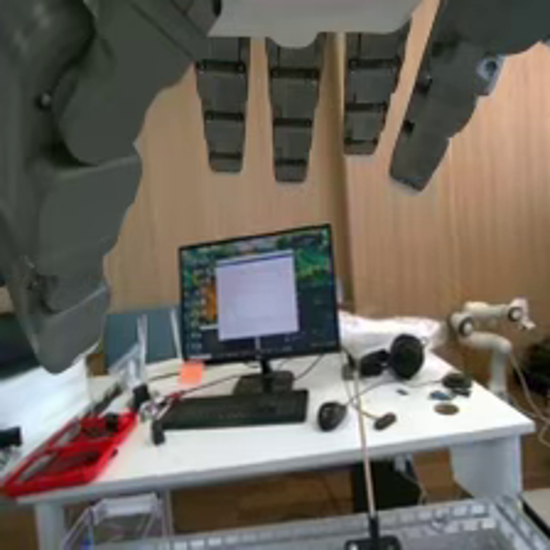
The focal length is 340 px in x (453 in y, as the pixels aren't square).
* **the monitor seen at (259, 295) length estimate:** 51.7 cm
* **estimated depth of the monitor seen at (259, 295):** 112.2 cm
